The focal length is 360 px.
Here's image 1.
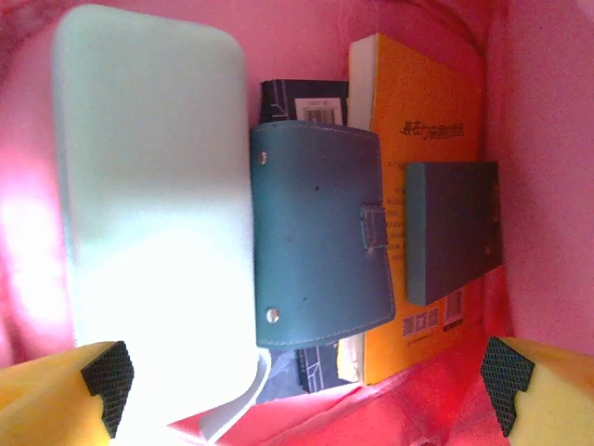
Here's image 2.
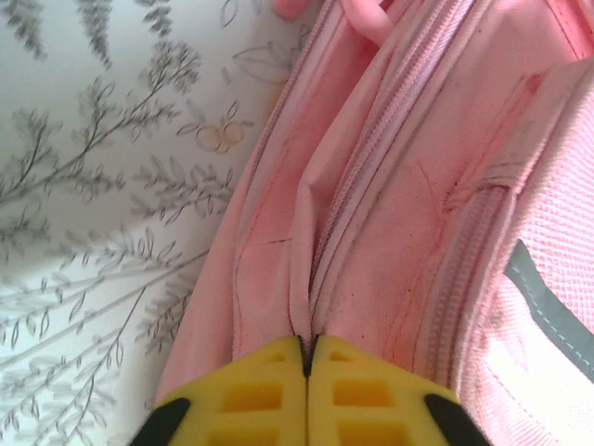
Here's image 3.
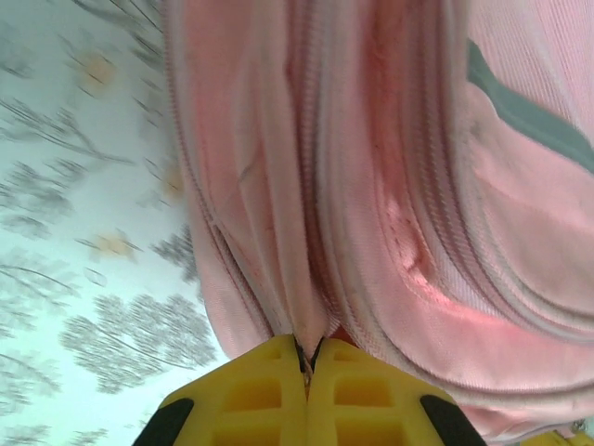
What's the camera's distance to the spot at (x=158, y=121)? Around 17.2 cm.
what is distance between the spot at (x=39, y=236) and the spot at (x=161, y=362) I'd say 8.7 cm.
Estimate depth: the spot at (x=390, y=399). Approximately 7.0 cm.
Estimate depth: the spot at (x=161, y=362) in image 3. 19.2 cm from the camera.
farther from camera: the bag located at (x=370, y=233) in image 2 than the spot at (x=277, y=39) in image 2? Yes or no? No
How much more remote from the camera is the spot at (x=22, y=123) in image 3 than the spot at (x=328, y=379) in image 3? Approximately 7.9 cm.
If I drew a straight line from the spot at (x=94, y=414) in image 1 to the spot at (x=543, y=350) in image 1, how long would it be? Estimated: 10.1 cm.
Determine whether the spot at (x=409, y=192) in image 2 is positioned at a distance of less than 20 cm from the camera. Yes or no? Yes
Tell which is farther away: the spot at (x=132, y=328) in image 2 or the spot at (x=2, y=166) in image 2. The spot at (x=132, y=328) in image 2 sits farther back.
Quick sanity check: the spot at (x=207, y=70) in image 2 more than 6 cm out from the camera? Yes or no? Yes
